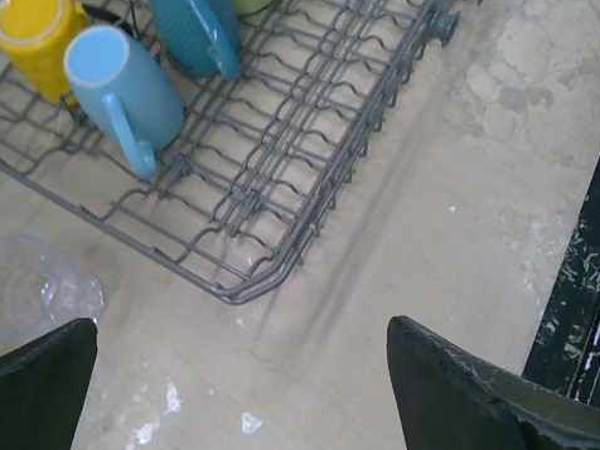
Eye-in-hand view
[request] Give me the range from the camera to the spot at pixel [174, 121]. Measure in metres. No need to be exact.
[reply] Depth: 0.47 metres.
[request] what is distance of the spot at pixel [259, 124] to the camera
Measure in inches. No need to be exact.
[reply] Roughly 19 inches.
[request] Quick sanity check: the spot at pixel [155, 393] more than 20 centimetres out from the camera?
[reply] Yes
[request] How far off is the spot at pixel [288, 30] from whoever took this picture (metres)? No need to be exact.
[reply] Estimated at 0.52 metres.
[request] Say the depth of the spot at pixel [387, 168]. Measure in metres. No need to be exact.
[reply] It's about 0.46 metres away.
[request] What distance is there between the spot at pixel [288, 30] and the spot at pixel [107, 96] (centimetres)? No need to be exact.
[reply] The distance is about 21 centimetres.
